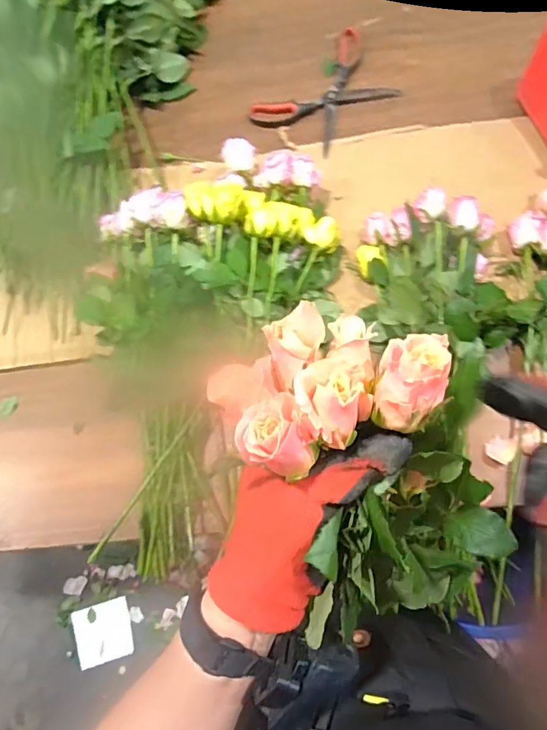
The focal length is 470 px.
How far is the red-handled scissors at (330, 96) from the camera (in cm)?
77.5
